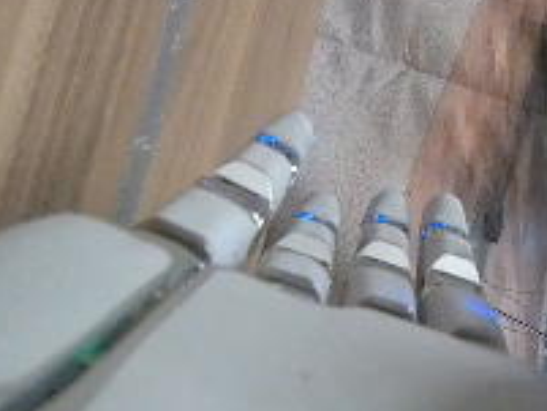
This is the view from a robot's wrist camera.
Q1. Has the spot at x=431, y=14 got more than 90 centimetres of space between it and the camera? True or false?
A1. False

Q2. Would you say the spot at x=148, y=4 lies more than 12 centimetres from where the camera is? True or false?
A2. True

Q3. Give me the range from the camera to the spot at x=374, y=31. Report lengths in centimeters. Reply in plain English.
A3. Approximately 53.7 centimetres.

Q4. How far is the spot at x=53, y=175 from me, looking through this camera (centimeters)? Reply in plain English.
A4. 22.0 centimetres, roughly.

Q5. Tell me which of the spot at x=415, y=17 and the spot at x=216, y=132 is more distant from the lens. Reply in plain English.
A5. That would be the spot at x=415, y=17.

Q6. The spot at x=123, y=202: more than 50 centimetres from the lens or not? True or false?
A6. False

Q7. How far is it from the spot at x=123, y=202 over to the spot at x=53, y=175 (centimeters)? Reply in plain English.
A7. Roughly 5.2 centimetres in a straight line.

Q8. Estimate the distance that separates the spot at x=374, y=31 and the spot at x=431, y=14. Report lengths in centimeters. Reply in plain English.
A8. I'd say 5.4 centimetres.

